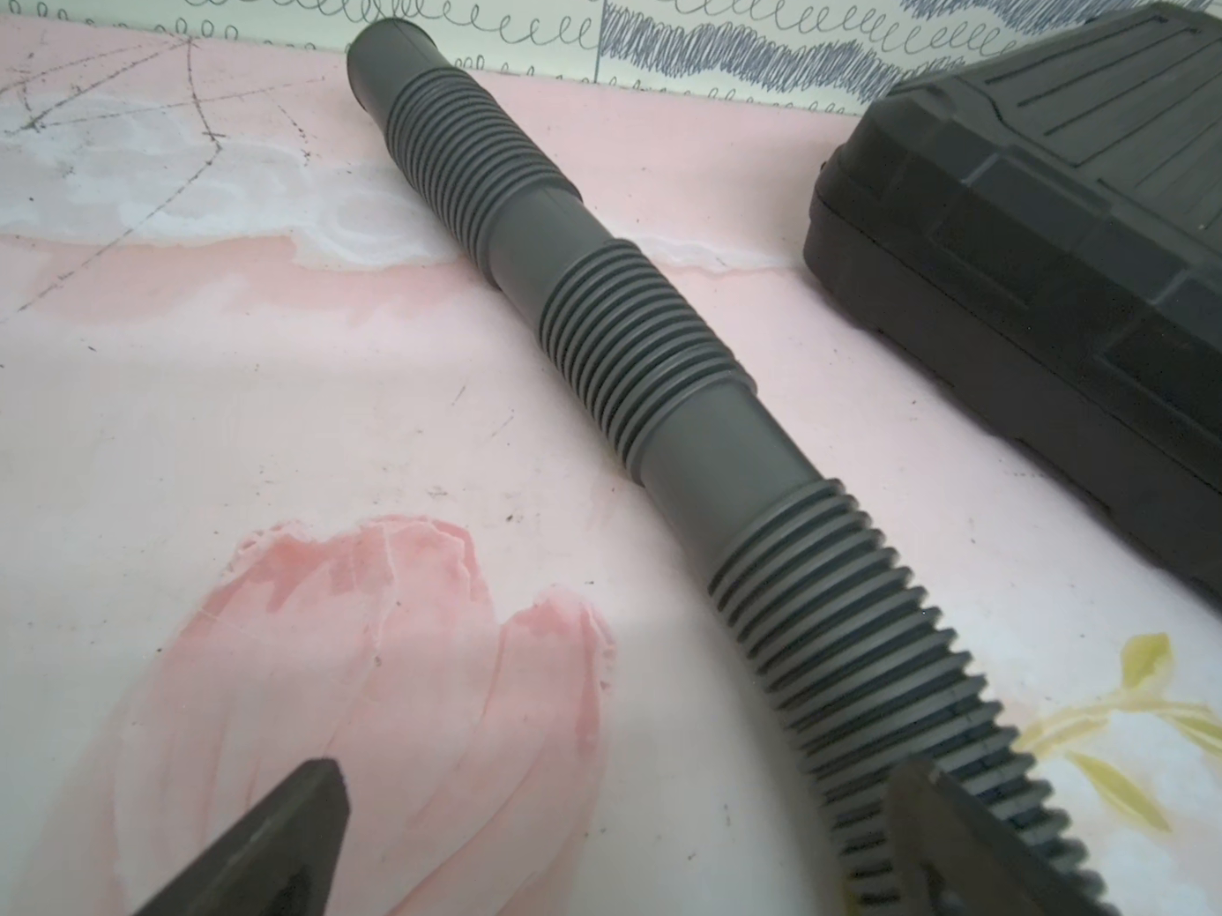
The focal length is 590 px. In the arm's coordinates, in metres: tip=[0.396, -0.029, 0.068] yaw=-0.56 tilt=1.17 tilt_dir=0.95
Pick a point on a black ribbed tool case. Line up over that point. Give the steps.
Black ribbed tool case: at (1204, 330)
Where the gripper would land: (585, 849)
Error right in the picture ≈ 0.172 m
Error up in the picture ≈ 0.114 m
Picture right, in the arm's axes = (cos(yaw), sin(yaw)) = (cos(-0.56), sin(-0.56)) = (0.847, -0.531)
Picture up, in the arm's axes = (-sin(yaw), cos(yaw)) = (0.531, 0.847)
Move = error right × picture right + error up × picture up = 0.172 × (0.847, -0.531) + 0.114 × (0.531, 0.847) = (0.206, 0.005) m
Goal = tip + move = (0.396, -0.029) + (0.206, 0.005) = (0.602, -0.024) m
Distance to move = √(0.206² + 0.005²) = 0.206 m
Lined up to begin with (within 0.02 m)? 0.206 ≥ 0.02, so no
